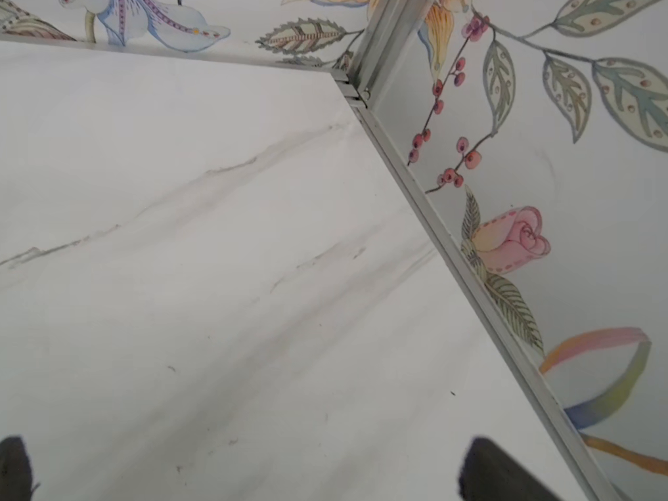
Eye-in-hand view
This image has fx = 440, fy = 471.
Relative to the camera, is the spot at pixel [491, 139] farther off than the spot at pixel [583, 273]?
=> yes
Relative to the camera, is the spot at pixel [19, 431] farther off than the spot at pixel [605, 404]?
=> no
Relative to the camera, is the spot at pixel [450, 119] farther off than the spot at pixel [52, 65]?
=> yes
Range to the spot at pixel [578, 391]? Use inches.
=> 14.7 inches
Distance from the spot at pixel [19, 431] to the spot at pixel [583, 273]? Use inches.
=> 14.6 inches
